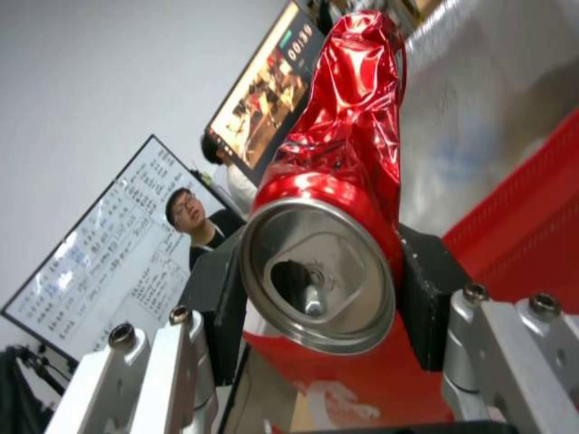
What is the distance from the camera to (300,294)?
134 millimetres

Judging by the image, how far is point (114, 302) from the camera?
2.091m

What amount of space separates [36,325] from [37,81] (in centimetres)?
157.2

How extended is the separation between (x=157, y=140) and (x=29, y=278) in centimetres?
131.6

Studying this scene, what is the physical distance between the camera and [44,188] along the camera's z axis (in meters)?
2.185

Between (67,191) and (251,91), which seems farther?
(67,191)

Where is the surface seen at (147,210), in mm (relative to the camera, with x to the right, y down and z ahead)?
(-1186, -63, 2486)

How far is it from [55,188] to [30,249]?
39.1 centimetres

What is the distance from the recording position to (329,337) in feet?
0.435

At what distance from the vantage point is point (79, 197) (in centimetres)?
230.4

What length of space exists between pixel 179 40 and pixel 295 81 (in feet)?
8.749

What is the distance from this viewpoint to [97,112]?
8.567 ft

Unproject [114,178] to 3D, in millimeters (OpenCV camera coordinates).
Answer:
(-1425, -254, 2410)

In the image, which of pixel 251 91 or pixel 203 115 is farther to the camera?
pixel 203 115

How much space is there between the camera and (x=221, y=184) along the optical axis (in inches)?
119.06

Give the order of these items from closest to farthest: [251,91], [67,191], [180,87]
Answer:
1. [251,91]
2. [67,191]
3. [180,87]

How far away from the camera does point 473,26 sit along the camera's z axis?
0.825ft
